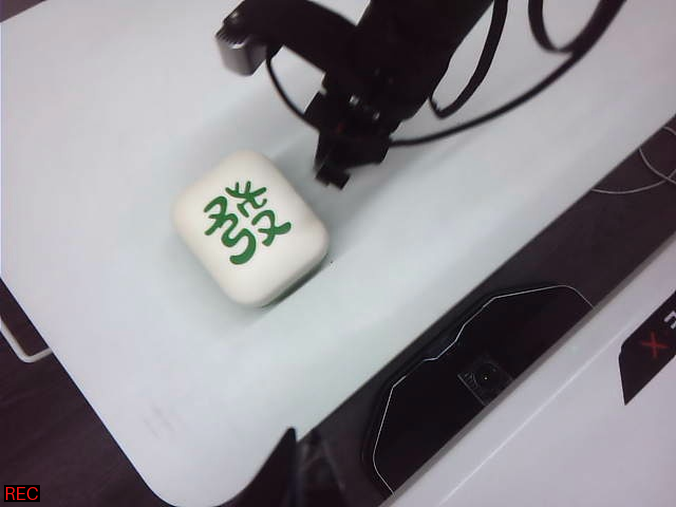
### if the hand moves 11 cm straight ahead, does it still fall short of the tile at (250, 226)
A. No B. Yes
B

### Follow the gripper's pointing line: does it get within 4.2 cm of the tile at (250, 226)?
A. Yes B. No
B

